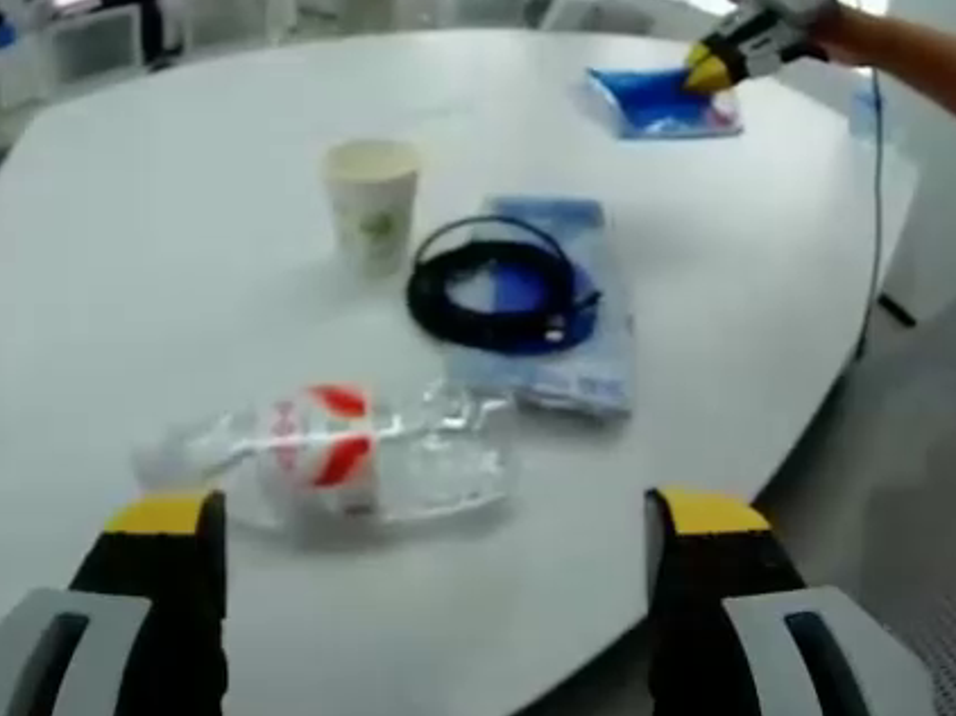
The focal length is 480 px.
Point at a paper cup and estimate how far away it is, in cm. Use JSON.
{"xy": [372, 200], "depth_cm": 30.4}
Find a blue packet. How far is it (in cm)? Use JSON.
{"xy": [658, 100], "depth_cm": 34.0}
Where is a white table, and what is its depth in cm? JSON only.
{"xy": [141, 239], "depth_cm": 37.2}
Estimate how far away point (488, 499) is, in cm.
21.3
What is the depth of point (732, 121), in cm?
34.3
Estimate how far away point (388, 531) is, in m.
0.202
